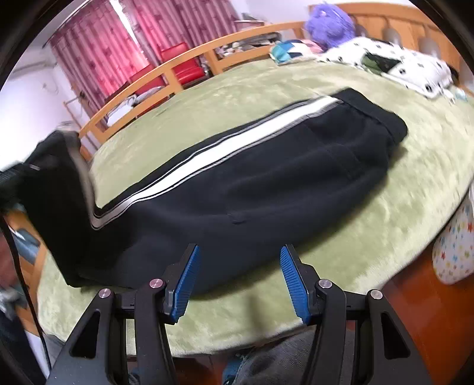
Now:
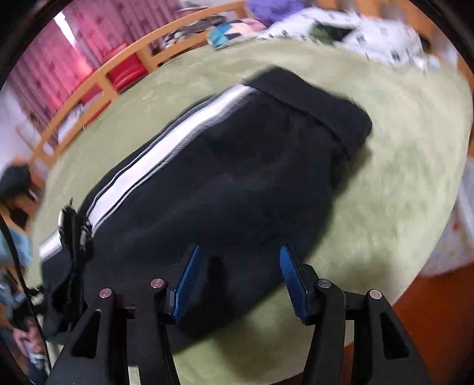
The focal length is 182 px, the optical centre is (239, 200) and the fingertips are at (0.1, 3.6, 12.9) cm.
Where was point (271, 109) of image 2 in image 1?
[352, 113]
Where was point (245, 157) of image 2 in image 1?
[338, 136]
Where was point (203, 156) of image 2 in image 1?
[306, 135]
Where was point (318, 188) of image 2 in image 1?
[380, 159]
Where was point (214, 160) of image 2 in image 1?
[315, 138]
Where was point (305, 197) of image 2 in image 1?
[374, 162]
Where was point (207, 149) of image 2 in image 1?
[310, 131]
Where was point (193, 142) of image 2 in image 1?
[298, 125]
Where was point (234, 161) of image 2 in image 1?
[330, 139]
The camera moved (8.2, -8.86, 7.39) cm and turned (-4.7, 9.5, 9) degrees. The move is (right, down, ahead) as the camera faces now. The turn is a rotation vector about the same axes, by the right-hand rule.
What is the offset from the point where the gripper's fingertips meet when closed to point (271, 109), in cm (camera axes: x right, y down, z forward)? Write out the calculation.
Match in image 1: (352, 113)
Lens distortion: too large to triangulate
Depth by eye ≈ 16.1 cm
Right of the camera ≈ 3.1 cm
Down from the camera ≈ -8.9 cm
From the fingertips = (right, down, depth) − fingertips = (3.1, -8.9, 16.1) − (0.1, 3.6, 12.9) = (3.0, -12.5, 3.2) cm
Would the fingertips close on that exact spot? no
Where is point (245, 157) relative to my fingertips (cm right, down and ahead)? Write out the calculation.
Match in image 1: (338, 136)
Lens distortion: too large to triangulate
Depth by eye ≈ 16.2 cm
Right of the camera = (x − centre x) × depth / focal length = (245 − 239) × 16.2 / 182 = 0.5 cm
Down from the camera = (y − centre y) × depth / focal length = (157 − 200) × 16.2 / 182 = -3.8 cm
From the fingertips = (right, down, depth) − fingertips = (0.5, -3.8, 16.2) − (0.1, 3.6, 12.9) = (0.4, -7.4, 3.3) cm
Would the fingertips close on that exact spot? no
